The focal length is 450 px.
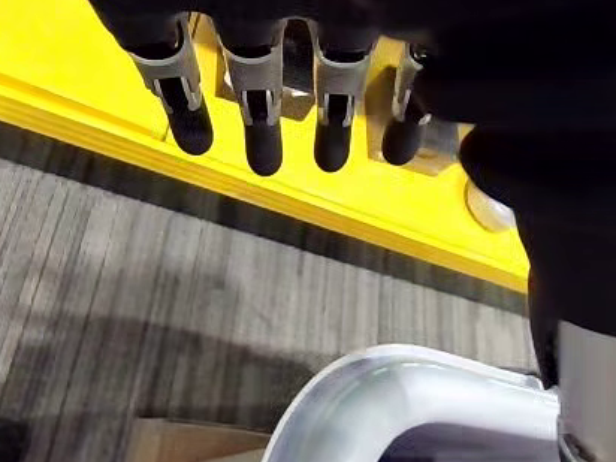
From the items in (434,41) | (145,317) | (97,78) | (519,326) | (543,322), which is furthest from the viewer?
(519,326)

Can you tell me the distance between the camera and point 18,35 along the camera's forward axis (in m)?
0.408

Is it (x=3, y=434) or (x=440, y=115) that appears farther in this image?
(x=3, y=434)

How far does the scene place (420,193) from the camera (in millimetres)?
543

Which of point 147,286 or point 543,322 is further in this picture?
point 147,286

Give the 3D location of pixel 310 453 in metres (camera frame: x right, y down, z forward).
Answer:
(0.001, 0.069, 0.141)

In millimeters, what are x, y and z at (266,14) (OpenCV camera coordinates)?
(-8, -41, 86)

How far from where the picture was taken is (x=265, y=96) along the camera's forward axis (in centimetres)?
15.4

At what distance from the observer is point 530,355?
32.12 inches

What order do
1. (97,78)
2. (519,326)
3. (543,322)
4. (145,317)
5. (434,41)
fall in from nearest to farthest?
(434,41) → (543,322) → (97,78) → (145,317) → (519,326)

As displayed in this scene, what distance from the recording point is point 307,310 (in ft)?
2.173

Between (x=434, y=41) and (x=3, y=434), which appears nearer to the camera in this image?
(x=434, y=41)

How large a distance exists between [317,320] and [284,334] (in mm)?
54

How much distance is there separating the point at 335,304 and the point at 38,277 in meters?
0.376

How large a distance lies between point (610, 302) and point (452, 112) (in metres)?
0.042

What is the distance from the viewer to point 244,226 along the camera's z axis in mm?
666

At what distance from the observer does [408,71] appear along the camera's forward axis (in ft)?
0.422

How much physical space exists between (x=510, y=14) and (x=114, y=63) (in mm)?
452

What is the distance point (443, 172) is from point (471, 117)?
52.7 centimetres

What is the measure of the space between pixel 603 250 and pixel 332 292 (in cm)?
63.2

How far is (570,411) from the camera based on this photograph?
0.098 meters

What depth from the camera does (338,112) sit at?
16.5 centimetres

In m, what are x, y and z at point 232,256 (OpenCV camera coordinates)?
(-0.104, 0.035, 0.644)
